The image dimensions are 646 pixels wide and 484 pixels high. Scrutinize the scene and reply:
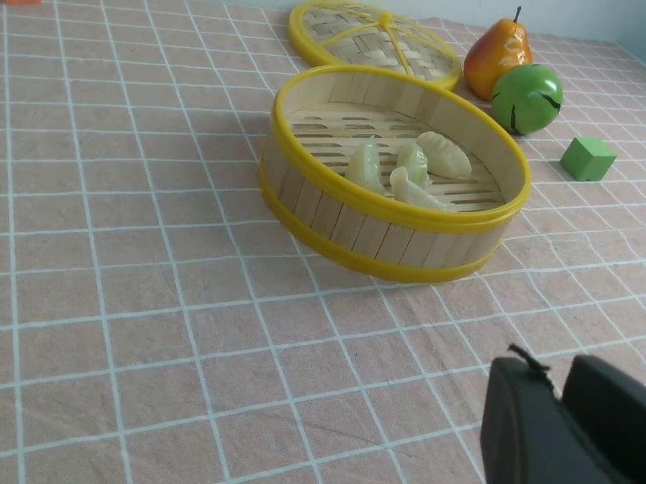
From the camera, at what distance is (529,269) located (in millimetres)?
561

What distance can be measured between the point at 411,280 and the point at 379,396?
11.8cm

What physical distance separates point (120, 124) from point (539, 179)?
462 mm

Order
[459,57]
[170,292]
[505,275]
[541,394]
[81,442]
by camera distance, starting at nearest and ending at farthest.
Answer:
[541,394] → [81,442] → [170,292] → [505,275] → [459,57]

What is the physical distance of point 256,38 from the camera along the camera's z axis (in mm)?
763

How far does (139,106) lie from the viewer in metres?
0.563

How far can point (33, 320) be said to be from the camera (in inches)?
14.19

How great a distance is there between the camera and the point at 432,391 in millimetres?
412

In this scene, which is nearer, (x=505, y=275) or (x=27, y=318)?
(x=27, y=318)

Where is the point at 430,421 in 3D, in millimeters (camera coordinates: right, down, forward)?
(69, 117, 393)

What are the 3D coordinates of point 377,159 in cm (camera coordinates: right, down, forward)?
(4.6, -7.0, 51.8)

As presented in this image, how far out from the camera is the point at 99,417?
328 mm

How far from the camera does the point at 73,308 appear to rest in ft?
1.227

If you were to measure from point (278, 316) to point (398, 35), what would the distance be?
0.509 m

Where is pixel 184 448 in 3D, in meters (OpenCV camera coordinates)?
(-0.075, 0.113, 0.330)

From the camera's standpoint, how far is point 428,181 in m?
0.549

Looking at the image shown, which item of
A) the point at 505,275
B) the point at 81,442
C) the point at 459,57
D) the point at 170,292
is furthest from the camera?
the point at 459,57

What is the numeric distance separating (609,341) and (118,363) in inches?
15.61

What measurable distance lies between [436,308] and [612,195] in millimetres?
371

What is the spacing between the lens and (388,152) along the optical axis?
55.9 centimetres

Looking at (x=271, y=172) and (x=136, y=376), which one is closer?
(x=136, y=376)

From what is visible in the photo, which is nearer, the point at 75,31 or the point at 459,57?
the point at 75,31

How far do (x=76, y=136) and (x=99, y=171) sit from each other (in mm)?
49
